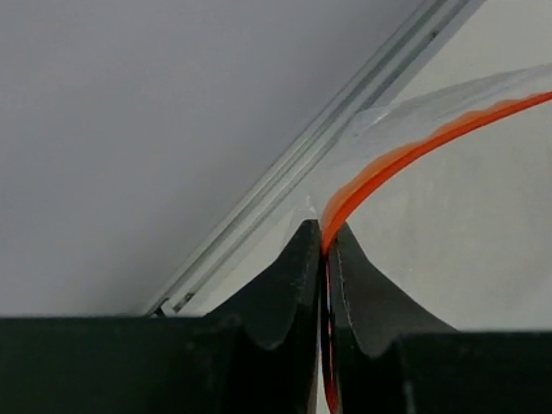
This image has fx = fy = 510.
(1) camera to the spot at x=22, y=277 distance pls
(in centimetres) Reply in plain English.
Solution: About 45.1 centimeters.
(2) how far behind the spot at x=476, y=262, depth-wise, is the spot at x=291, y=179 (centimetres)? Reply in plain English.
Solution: My estimate is 11.9 centimeters.
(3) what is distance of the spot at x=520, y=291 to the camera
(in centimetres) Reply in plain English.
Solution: 34.3 centimeters, roughly.
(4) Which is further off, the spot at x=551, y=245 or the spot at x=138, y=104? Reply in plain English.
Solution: Probably the spot at x=138, y=104.
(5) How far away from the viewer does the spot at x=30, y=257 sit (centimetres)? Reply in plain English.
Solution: The depth is 44.0 centimeters.
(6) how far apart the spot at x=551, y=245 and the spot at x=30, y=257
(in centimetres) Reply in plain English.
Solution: approx 40.6 centimeters
